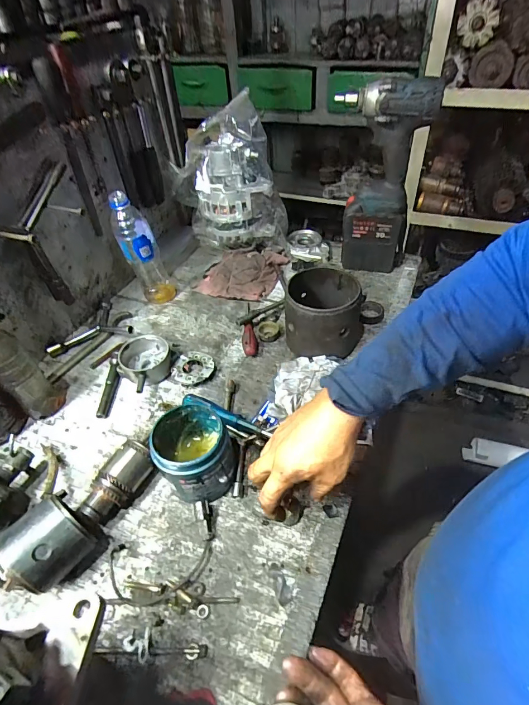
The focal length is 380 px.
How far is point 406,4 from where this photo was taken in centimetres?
124.9

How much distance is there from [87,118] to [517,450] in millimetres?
1599

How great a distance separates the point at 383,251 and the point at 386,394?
0.496 metres

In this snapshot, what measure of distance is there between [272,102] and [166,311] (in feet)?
3.663

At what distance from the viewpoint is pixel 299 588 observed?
405 millimetres

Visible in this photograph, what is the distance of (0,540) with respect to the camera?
0.394 meters

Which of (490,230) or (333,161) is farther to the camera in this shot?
(333,161)

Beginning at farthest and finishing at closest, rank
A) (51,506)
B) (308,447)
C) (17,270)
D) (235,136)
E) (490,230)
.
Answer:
(490,230), (235,136), (17,270), (51,506), (308,447)

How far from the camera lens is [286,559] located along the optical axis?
0.427m

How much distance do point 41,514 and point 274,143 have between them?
1558mm

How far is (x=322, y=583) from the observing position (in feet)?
1.335

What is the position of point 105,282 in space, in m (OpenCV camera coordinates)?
(-0.319, -0.138, 0.780)

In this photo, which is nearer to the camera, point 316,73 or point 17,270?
point 17,270

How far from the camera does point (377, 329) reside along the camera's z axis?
0.688 metres

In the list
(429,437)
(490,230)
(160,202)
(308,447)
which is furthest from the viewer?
(429,437)

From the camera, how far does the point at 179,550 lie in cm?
44.4

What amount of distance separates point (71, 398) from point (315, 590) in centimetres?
47.5

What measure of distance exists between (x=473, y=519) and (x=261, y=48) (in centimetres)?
179.0

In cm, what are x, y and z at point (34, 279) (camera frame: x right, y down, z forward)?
(-37.6, -11.7, 64.0)

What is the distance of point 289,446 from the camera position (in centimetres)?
38.0

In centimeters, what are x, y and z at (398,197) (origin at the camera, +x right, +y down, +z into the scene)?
(24.9, -28.5, 70.4)

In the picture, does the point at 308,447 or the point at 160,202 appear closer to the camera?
the point at 308,447

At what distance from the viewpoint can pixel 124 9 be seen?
26.35 inches
